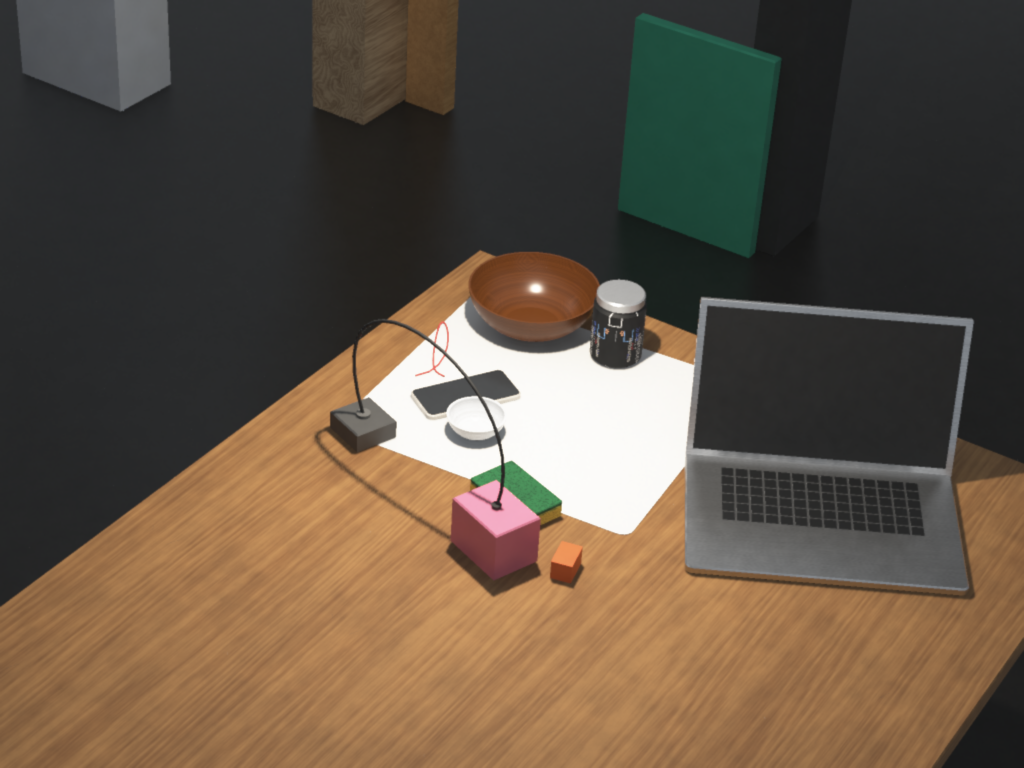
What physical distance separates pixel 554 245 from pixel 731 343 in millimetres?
2172

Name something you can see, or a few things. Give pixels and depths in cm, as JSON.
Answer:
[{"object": "jar", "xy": [618, 324], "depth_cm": 305.3}, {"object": "bowl", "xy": [533, 295], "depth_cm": 322.8}]

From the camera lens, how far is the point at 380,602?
266.2 cm

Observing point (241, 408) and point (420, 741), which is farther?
point (241, 408)

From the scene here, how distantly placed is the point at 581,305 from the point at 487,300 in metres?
0.139

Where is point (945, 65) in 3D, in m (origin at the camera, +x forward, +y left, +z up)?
(5.894, -1.184, 0.870)

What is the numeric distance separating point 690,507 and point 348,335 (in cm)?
194.9

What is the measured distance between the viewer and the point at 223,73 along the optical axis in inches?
221.81

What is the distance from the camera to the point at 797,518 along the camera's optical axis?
2.820 meters

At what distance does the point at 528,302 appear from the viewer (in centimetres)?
322.2

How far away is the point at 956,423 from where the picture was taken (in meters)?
2.891

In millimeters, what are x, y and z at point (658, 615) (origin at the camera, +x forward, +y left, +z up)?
(2670, -181, -286)

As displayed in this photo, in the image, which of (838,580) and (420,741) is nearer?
(420,741)

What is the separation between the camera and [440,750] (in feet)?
8.068

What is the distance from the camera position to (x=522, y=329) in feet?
10.109

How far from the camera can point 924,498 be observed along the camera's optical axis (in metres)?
2.871

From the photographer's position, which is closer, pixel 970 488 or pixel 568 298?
pixel 970 488

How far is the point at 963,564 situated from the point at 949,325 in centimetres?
32.0
